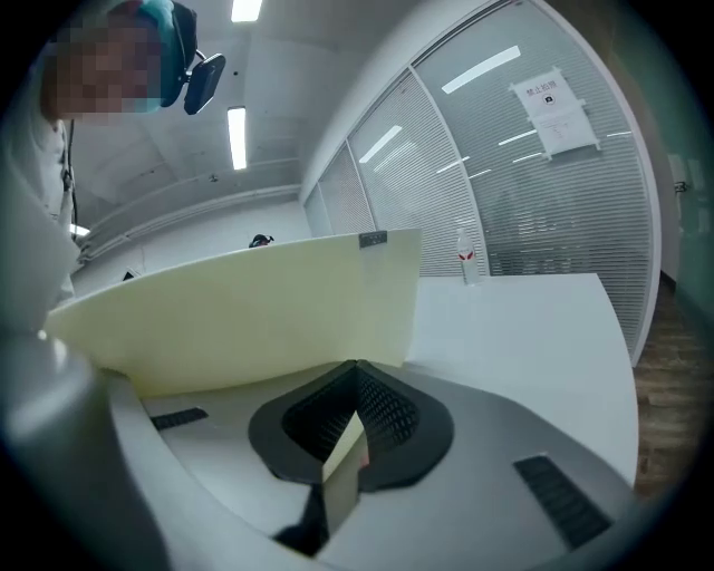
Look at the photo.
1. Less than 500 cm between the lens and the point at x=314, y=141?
Yes.
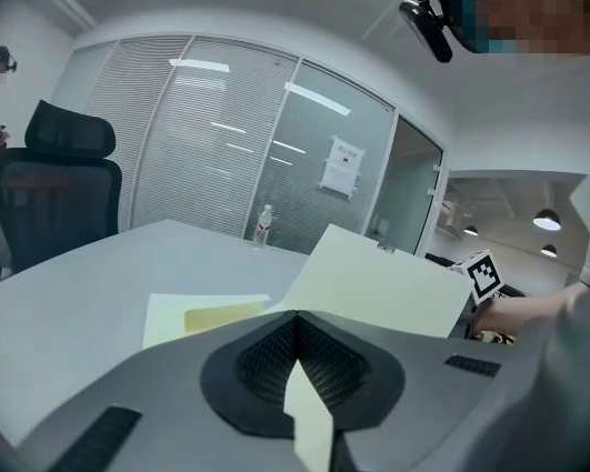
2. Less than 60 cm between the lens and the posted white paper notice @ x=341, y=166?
No.
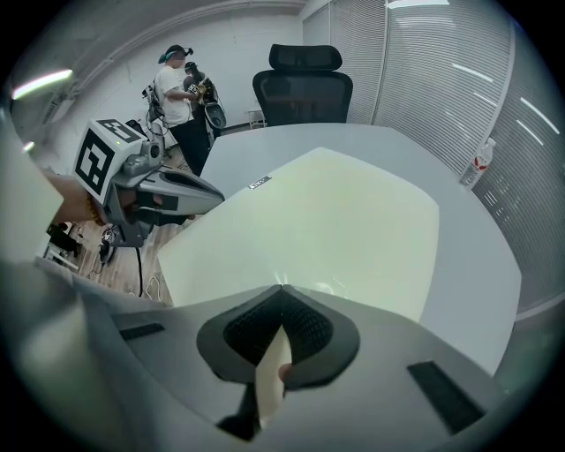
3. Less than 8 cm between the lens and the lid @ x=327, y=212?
No.
